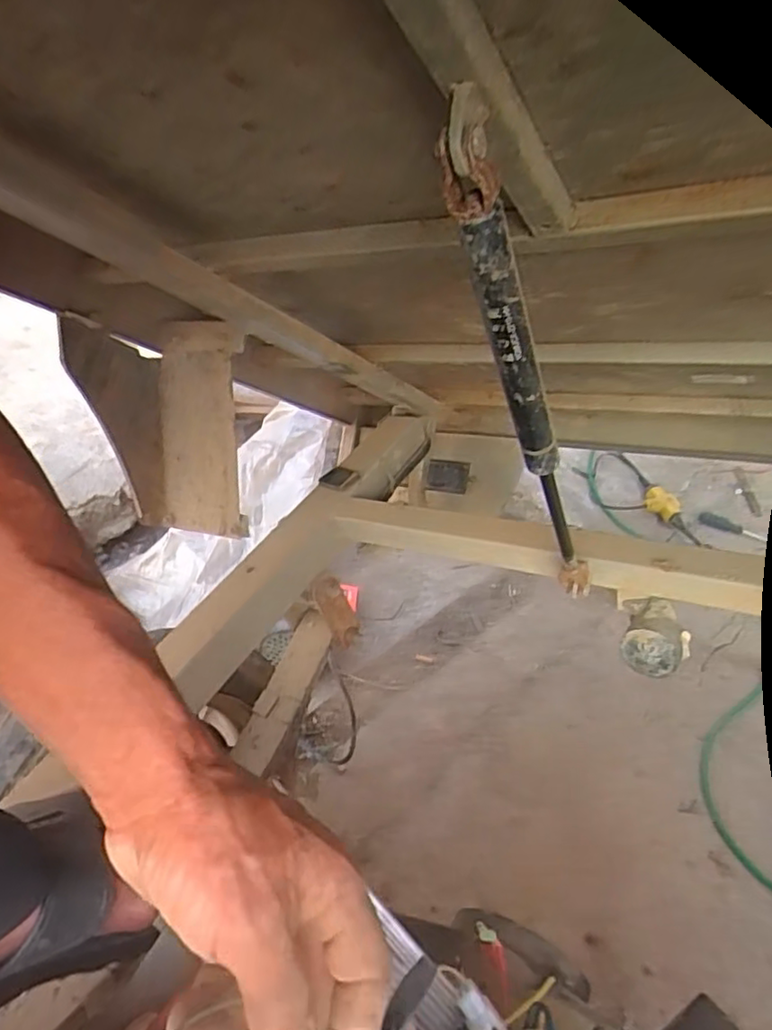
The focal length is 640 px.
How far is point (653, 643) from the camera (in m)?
0.542
